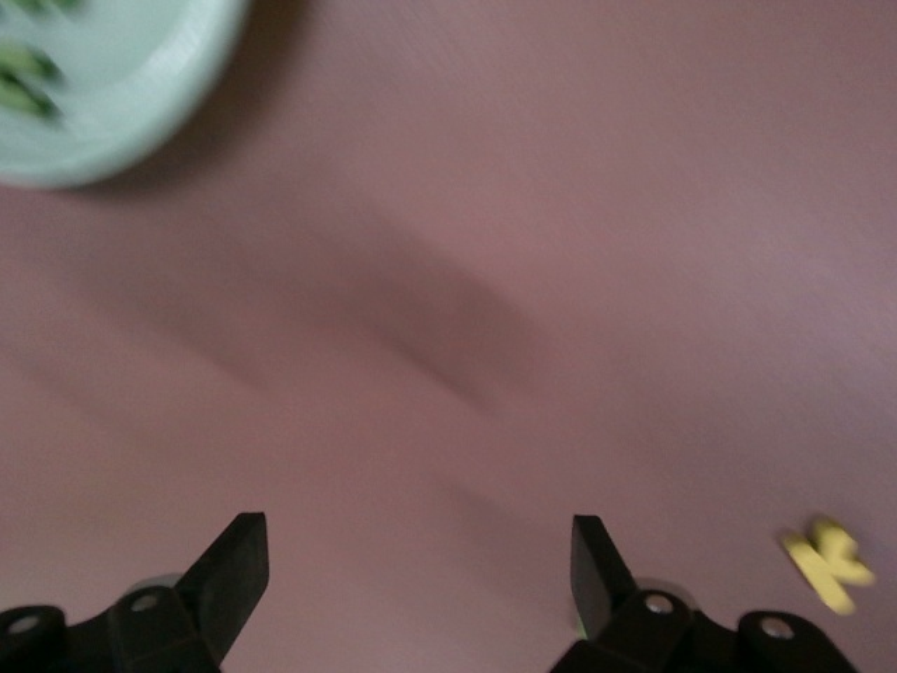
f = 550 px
[INFO] axial distance tip to the pale green ceramic plate at (138, 62) (inches): 2
[INFO] the pale green ceramic plate at (138, 62) L/R: left
[INFO] Tool tip up/down in camera frame to the pale green ceramic plate at (138, 62): up
